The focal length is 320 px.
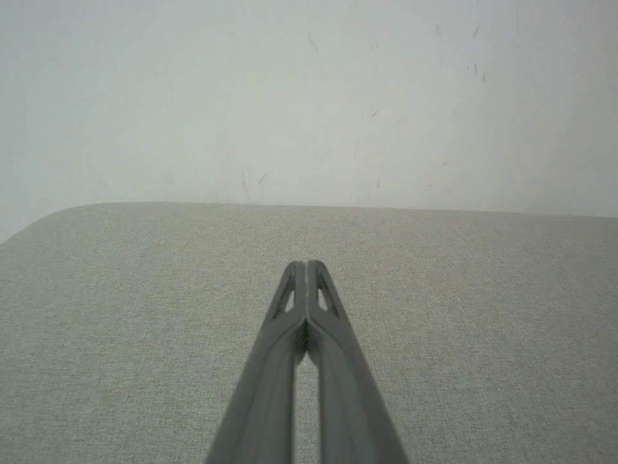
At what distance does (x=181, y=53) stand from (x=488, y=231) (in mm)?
503

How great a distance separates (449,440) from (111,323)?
0.264 metres

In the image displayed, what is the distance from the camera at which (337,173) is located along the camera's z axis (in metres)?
0.584

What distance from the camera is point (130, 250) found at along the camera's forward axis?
0.355m

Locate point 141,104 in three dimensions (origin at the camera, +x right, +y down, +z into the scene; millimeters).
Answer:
(-268, -204, 505)

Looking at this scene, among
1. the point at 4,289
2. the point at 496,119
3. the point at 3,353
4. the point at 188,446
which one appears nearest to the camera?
the point at 188,446

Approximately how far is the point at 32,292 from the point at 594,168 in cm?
91.0

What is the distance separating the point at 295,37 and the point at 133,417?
49.5 cm

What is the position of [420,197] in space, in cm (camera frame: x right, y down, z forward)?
(21.8, -6.8, 62.0)

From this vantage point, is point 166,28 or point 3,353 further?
point 166,28

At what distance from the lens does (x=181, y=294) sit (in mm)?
293

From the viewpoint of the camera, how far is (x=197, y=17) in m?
0.447

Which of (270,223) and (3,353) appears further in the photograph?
(270,223)

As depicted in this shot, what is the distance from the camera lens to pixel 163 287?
30.0cm

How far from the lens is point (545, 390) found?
21.4 cm

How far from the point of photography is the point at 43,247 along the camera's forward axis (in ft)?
1.209

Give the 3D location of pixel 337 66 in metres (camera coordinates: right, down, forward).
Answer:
(0.045, -0.260, 0.489)

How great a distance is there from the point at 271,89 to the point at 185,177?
22.0cm

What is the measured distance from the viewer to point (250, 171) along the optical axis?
1.883 feet

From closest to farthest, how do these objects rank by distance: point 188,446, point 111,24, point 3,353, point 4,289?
1. point 188,446
2. point 3,353
3. point 4,289
4. point 111,24

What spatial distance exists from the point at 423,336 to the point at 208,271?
20.6cm

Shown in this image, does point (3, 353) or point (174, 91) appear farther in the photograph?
point (174, 91)

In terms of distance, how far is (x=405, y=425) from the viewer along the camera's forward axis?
0.198 m
